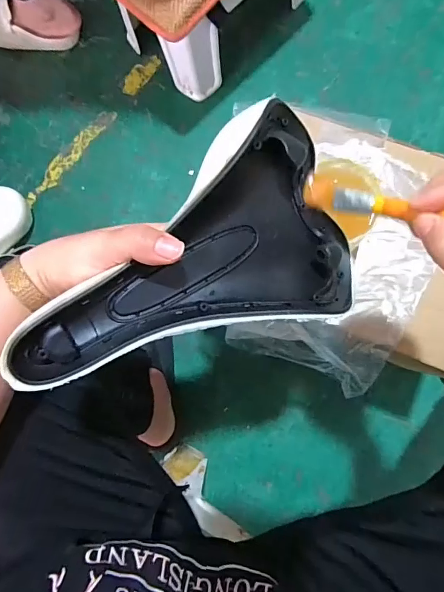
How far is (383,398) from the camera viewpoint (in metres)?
0.706

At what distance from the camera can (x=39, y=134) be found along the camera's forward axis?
2.697 feet

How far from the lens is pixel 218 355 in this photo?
29.13 inches

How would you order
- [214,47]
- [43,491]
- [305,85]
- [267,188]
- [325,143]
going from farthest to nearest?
1. [305,85]
2. [214,47]
3. [325,143]
4. [43,491]
5. [267,188]

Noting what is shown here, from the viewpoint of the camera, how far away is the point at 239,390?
740 mm

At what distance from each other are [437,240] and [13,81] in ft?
3.116

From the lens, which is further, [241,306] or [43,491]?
[43,491]

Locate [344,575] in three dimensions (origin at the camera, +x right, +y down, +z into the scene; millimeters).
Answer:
(111, 251, 378)

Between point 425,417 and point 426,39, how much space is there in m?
0.678

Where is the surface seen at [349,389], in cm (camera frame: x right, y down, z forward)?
(15.2, 11.1, 49.9)

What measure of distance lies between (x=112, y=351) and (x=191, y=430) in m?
0.521

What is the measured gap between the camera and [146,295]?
28.2 centimetres

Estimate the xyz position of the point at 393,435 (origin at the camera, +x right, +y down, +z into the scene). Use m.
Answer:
(0.285, 0.232, 0.695)

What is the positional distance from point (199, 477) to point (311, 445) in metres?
0.202

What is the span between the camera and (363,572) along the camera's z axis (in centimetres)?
37.2

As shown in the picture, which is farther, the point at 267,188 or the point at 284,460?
the point at 284,460

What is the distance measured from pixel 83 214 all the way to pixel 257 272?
56.8 cm

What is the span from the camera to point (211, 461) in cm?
73.5

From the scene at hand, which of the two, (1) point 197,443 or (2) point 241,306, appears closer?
(2) point 241,306

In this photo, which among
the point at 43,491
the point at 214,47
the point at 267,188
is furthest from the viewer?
the point at 214,47

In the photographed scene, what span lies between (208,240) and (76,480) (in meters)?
0.248

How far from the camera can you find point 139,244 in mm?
252

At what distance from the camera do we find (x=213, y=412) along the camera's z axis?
742 millimetres
